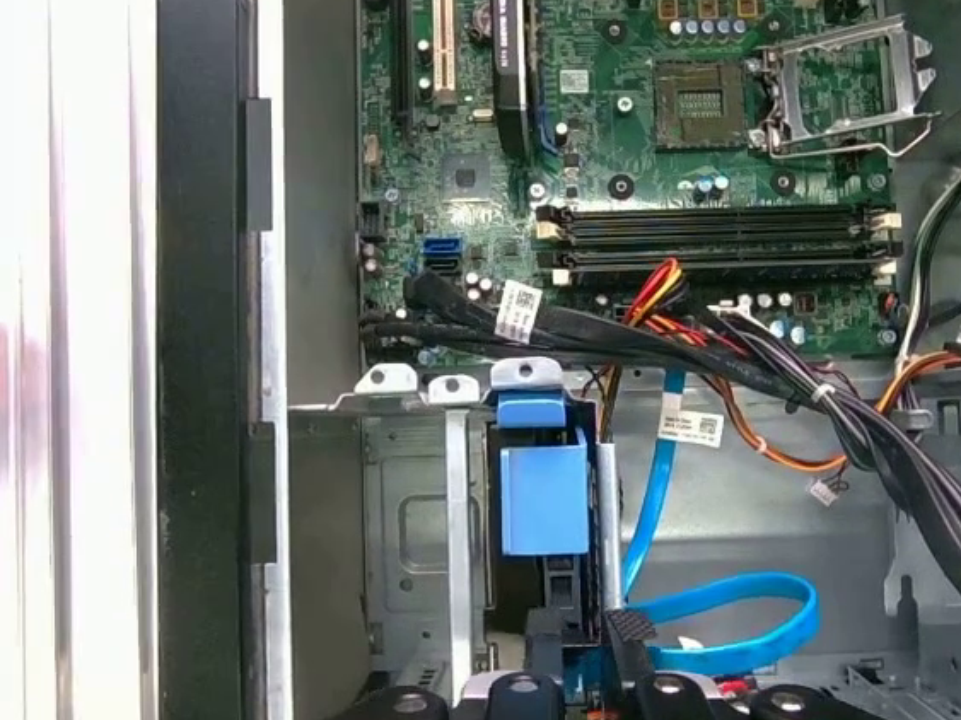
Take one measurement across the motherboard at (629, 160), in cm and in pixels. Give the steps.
Real size ≈ 24.2 cm
Edge pixels: (361, 160), (888, 160)
Size in pixels = 888 − 361 = 527 px
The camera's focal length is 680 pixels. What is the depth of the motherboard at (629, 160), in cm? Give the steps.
Depth = focal length × real size ÷ size in pixels = 680 × 24.2 ÷ 527 = 31.2 cm
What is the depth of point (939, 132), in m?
0.292
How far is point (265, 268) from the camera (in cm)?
15.7
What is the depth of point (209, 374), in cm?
14.9
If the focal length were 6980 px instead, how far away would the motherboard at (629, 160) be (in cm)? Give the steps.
Depth = focal length × real size ÷ size in pixels = 6980 × 24.2 ÷ 527 = 320.5 cm
